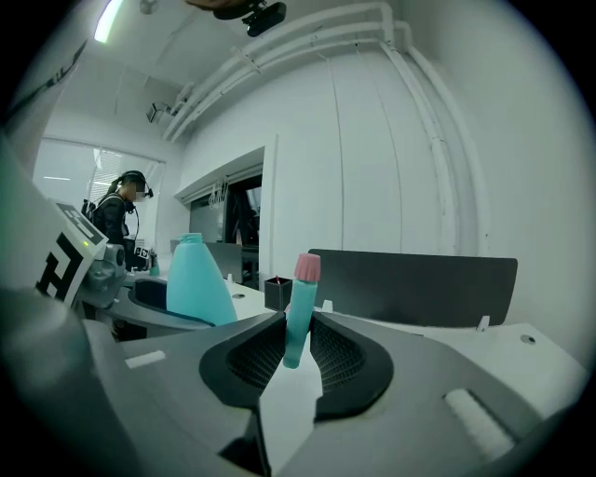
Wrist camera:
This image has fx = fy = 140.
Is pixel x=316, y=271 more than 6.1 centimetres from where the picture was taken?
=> Yes.
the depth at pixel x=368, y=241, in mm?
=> ~664 millimetres.
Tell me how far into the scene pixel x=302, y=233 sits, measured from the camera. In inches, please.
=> ~32.6 inches.
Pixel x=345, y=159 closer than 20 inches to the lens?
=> No.
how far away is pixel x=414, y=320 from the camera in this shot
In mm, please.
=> ~343 millimetres.
